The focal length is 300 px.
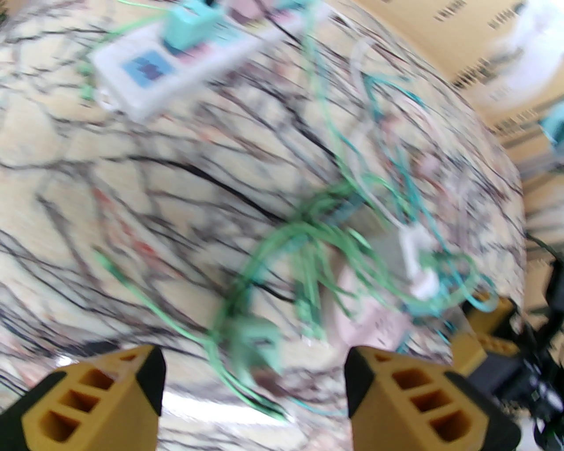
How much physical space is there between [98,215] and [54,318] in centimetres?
8.6

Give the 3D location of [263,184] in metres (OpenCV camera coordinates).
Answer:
(0.005, -0.028, 0.249)

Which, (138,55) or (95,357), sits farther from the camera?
(138,55)

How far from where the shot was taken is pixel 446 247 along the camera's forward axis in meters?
0.337

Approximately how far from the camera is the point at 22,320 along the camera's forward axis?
0.501 feet

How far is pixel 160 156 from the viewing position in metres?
0.220

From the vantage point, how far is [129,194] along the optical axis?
206mm

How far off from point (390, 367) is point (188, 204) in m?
0.185

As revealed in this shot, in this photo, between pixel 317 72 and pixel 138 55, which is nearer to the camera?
pixel 138 55

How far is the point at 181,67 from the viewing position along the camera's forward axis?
20.9 centimetres

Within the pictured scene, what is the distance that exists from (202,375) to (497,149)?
0.782 m

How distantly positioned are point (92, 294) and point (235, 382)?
12.8cm

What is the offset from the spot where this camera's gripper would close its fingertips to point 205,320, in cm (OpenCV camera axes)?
(-3.3, 3.2, 11.7)

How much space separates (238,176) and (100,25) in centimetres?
22.2

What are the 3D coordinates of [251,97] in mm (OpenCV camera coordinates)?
(-5, -113, 263)

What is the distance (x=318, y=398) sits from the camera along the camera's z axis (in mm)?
228

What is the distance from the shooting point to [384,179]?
30.6 centimetres

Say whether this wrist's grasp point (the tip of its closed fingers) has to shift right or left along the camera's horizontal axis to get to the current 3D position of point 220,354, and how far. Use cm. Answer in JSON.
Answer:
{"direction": "left", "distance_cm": 2.3}

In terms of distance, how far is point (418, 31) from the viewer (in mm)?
418

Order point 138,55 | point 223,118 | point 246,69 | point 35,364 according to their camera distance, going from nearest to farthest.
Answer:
point 35,364, point 138,55, point 223,118, point 246,69

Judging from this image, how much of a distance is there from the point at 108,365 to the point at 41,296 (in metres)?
0.149

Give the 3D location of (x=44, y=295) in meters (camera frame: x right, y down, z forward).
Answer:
(-0.156, 0.057, 0.165)

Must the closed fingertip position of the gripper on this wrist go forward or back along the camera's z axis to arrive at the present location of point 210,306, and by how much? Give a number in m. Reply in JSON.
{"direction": "forward", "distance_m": 0.121}

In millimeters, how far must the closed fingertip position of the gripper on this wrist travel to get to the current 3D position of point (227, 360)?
134

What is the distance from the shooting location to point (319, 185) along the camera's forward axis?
27.1cm

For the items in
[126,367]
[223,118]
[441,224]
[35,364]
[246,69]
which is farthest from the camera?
[441,224]

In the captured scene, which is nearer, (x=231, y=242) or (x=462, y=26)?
(x=231, y=242)
